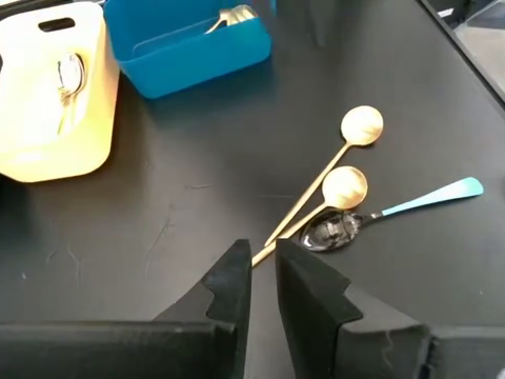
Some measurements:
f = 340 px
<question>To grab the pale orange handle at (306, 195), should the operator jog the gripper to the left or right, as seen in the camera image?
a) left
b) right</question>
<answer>b)</answer>
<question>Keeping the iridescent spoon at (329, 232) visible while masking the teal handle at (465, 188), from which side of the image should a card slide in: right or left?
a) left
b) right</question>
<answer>b)</answer>
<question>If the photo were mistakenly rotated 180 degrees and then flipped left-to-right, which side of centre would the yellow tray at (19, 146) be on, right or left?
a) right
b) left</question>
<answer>b)</answer>
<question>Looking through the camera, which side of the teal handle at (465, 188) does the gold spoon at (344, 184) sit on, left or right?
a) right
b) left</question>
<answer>b)</answer>
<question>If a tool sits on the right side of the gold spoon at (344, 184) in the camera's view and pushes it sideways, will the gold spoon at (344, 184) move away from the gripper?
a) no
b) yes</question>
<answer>a)</answer>
